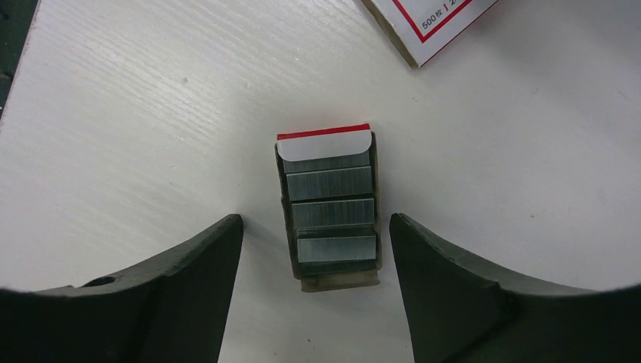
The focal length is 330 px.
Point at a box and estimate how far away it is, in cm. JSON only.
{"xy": [326, 158], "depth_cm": 13.6}
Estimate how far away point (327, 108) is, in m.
0.138
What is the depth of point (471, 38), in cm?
13.0
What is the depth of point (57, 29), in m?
0.126
